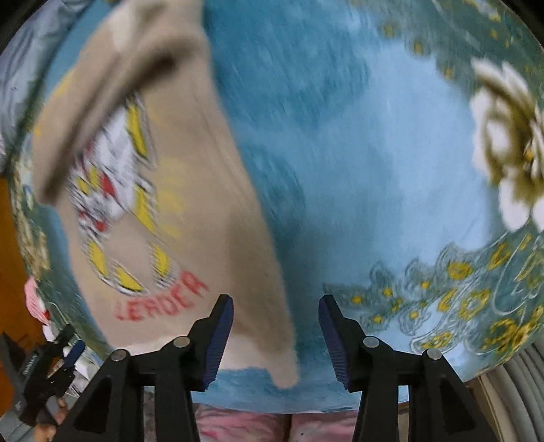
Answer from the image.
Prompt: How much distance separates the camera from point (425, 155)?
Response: roughly 10.9 cm

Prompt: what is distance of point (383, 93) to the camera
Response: roughly 10.4 cm

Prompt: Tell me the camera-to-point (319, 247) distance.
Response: roughly 13.9 cm

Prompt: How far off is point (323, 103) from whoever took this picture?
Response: roughly 11.3 cm

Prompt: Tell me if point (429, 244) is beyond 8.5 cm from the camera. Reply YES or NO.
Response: YES

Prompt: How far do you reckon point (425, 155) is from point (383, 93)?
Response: roughly 4.5 cm

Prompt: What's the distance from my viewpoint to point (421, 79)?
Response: roughly 9.4 cm

